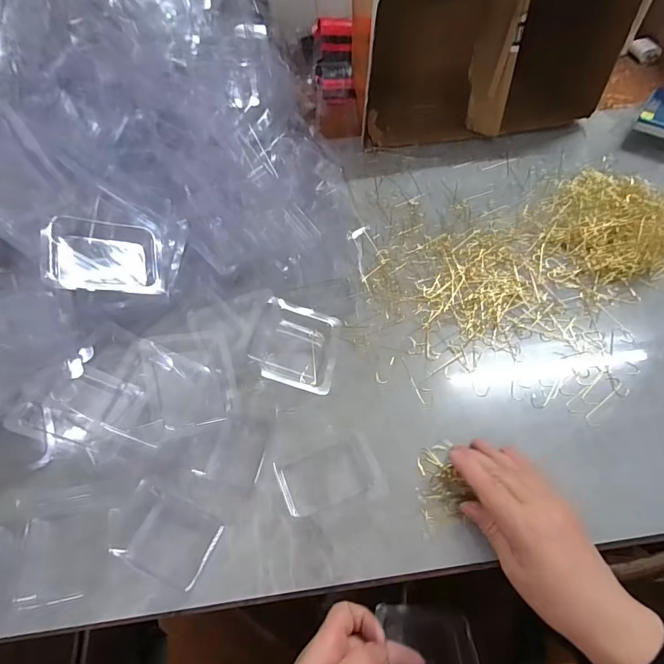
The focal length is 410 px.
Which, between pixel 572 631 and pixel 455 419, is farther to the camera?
pixel 455 419

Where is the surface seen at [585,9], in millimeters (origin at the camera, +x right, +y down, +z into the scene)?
(334, -421, 554)

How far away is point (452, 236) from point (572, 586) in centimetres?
39.3

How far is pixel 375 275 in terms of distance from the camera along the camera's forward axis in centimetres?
49.9

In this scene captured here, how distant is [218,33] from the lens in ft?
1.732

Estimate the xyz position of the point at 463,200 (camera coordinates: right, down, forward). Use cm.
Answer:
(18.2, -17.9, 57.2)

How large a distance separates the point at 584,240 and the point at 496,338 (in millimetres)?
186

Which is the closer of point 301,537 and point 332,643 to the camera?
point 332,643

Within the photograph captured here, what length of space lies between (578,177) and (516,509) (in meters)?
0.481

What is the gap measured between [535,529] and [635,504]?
0.135 metres

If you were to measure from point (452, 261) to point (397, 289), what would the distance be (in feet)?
0.265

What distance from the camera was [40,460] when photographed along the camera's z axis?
1.233ft

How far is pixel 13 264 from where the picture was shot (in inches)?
14.84

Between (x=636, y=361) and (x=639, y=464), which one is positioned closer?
(x=639, y=464)

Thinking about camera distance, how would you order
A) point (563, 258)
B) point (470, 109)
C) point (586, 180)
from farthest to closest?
point (470, 109) > point (586, 180) > point (563, 258)

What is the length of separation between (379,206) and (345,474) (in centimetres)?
36.7

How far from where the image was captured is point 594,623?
0.253m

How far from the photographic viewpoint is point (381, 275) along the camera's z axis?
0.498 metres

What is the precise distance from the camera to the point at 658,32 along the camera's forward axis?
2.630 feet

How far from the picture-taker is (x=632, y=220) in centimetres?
49.1

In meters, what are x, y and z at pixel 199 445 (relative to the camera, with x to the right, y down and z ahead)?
(-0.122, 0.107, 0.384)

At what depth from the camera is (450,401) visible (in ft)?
1.312

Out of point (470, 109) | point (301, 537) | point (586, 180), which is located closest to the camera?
point (301, 537)
